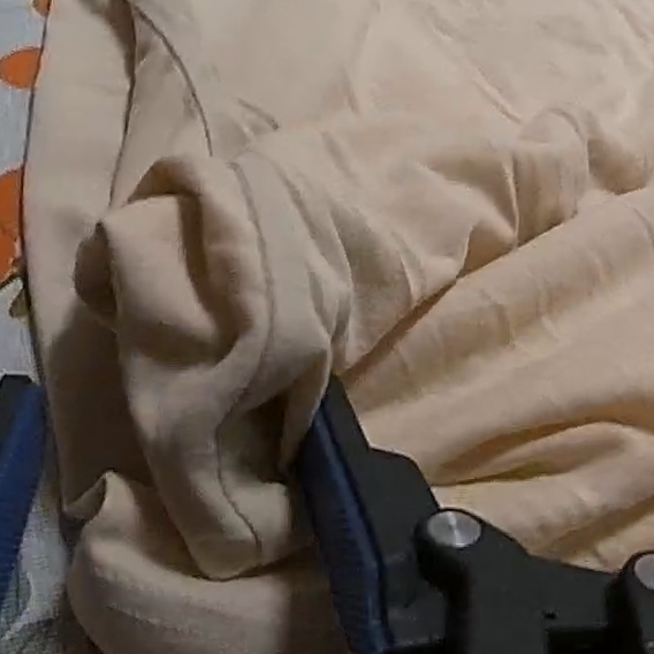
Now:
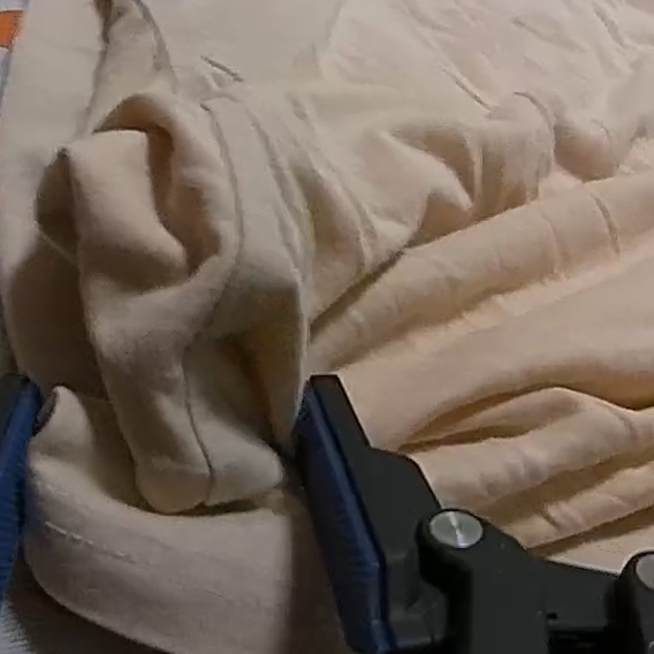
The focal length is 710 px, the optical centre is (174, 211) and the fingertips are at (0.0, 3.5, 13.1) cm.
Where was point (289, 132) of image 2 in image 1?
[323, 178]
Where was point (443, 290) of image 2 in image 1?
[490, 318]
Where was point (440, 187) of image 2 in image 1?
[481, 220]
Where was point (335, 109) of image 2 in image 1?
[369, 144]
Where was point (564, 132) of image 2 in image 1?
[597, 147]
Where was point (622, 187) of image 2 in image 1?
out of view
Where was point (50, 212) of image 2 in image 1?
[88, 284]
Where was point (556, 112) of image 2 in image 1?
[588, 126]
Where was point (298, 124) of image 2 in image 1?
[333, 166]
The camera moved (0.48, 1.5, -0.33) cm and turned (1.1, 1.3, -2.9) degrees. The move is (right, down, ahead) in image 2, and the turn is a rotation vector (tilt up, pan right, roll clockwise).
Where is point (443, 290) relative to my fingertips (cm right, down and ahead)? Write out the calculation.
In image 1: (490, 318)
Lens distortion: too large to triangulate
Depth: about 14.0 cm
Right of the camera: about 5.6 cm
Down from the camera: about 1.7 cm
Offset = (right, down, depth) - fingertips = (5.6, 1.7, 14.0) - (0.0, 3.5, 13.1) = (5.6, -1.8, 0.9) cm
If I closed now, would that point be between the fingertips? no
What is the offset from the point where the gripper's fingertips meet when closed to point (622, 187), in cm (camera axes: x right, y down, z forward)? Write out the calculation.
In image 1: out of view, so can't triangulate
Depth: about 17.2 cm
Right of the camera: about 12.7 cm
Down from the camera: about -0.7 cm
Offset = (right, down, depth) - fingertips = (12.7, -0.7, 17.2) - (0.0, 3.5, 13.1) = (12.7, -4.2, 4.1) cm
If I closed now, would that point be between the fingertips? no
